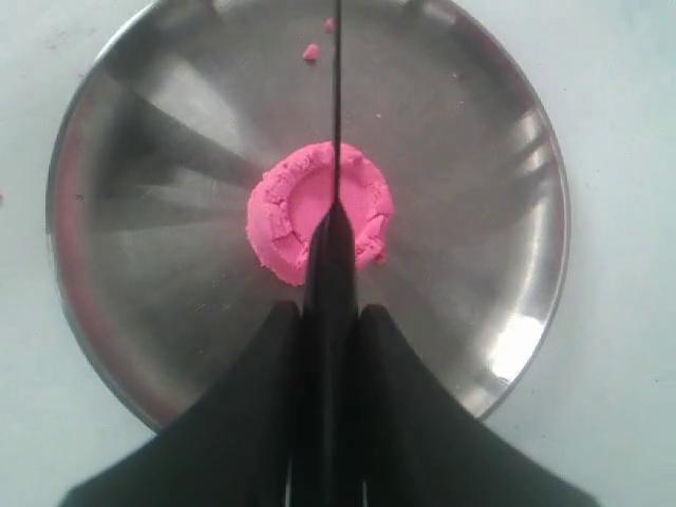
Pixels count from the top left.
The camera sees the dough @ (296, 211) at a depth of 238 millimetres.
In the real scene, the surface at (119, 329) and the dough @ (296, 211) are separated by 97 millimetres, point to point.
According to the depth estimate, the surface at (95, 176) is 252 millimetres from the camera.
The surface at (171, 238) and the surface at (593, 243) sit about 231 millimetres from each other.
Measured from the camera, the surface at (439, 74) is 298 millimetres away.
